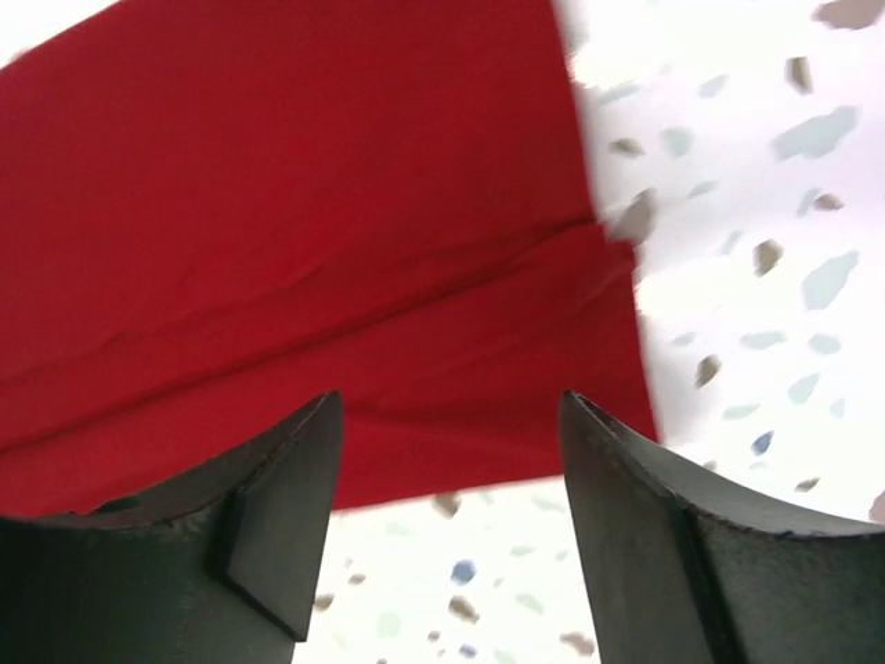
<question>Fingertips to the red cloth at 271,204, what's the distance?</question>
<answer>125 millimeters.</answer>
